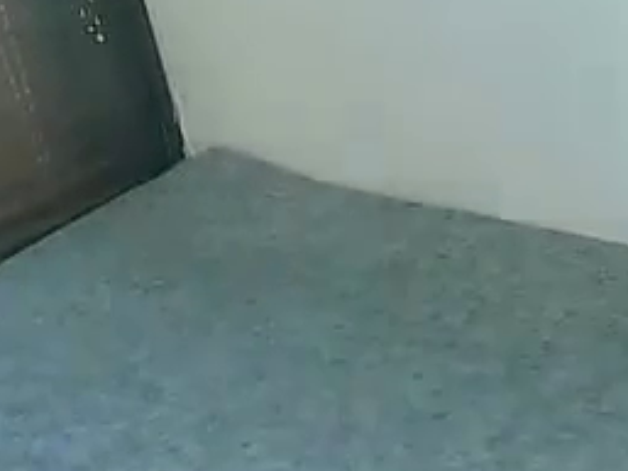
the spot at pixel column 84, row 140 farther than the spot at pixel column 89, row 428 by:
286 millimetres
